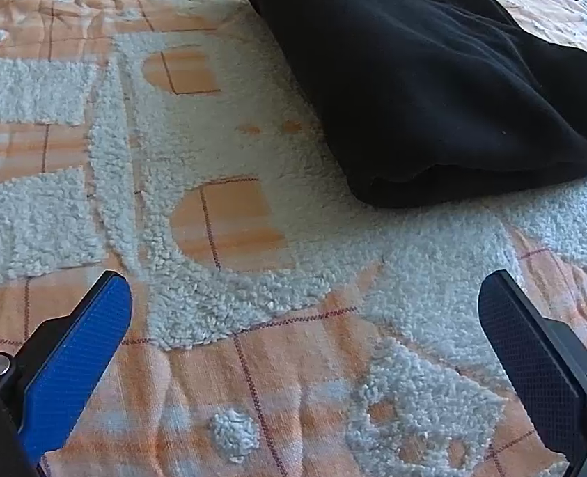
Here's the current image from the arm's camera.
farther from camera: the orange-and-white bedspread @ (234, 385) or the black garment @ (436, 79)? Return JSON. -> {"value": "black garment"}
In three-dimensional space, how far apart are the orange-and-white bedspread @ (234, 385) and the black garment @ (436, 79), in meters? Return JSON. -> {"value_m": 0.149}
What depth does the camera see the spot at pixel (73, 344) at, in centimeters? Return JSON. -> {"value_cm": 8.2}
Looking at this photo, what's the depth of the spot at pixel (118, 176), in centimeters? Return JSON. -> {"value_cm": 19.2}
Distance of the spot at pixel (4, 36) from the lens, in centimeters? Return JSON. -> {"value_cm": 24.6}
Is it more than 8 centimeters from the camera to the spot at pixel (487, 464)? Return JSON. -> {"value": true}
